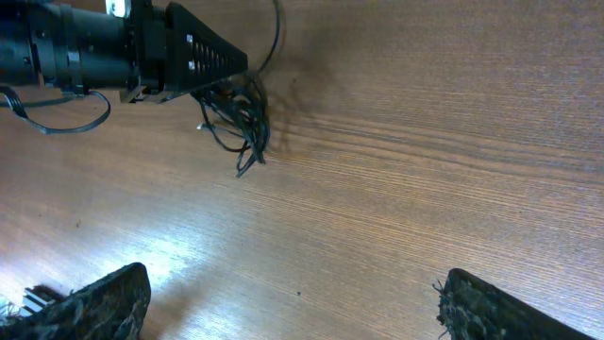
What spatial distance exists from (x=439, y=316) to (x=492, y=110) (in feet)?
0.650

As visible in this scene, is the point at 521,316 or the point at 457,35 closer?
the point at 521,316

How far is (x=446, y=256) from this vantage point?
11.28 inches

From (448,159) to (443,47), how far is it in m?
0.112

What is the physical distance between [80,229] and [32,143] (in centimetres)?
24.2

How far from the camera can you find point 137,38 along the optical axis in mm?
210

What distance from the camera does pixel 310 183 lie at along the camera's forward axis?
1.152 feet

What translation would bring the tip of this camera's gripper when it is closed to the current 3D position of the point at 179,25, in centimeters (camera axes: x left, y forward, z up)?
(9.1, 13.8, 14.5)

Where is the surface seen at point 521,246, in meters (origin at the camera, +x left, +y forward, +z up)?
(-0.193, 0.263, -0.067)

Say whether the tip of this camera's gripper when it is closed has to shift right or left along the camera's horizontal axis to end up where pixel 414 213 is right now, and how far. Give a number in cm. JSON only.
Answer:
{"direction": "right", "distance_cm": 11.4}

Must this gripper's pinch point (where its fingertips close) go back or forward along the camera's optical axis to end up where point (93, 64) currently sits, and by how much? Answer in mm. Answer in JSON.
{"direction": "forward", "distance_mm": 118}

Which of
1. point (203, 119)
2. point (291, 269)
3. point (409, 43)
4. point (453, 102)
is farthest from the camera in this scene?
point (203, 119)

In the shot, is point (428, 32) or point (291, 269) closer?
point (428, 32)

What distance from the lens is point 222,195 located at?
1.321 ft

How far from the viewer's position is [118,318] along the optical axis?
0.261 feet

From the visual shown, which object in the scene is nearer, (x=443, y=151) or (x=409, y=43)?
(x=443, y=151)

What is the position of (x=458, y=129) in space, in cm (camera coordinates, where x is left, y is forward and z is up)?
(-15.2, 29.1, 3.7)

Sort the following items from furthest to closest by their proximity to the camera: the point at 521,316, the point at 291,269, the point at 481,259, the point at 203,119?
the point at 203,119, the point at 291,269, the point at 481,259, the point at 521,316

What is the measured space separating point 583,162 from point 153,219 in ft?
1.642

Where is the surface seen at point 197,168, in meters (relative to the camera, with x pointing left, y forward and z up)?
(0.140, 0.423, 0.000)

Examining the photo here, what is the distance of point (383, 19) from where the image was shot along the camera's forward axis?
13.01 inches

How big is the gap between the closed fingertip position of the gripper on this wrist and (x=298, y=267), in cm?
26.6

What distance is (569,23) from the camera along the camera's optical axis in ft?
0.858

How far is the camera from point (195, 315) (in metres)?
0.406

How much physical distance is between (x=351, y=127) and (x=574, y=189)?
0.200 m

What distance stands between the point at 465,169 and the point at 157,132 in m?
0.416

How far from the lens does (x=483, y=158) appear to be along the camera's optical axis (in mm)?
280
